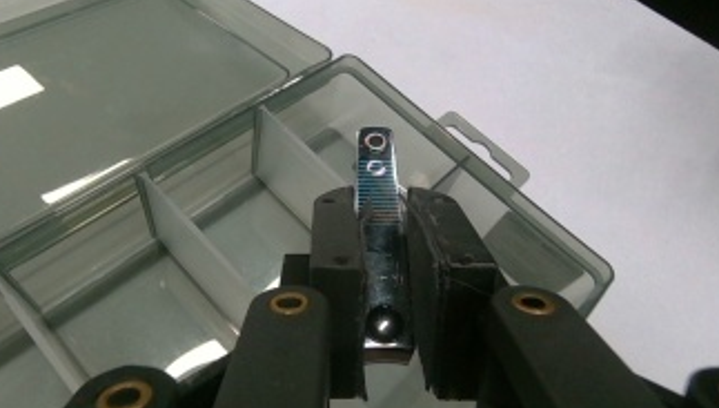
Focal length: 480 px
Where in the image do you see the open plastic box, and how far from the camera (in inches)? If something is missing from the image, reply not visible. (225, 232), 7 inches
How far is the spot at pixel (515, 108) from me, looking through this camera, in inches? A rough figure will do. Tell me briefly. Maybe 11 inches.
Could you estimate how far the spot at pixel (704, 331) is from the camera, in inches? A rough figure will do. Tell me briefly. Roughly 8 inches from the viewpoint.
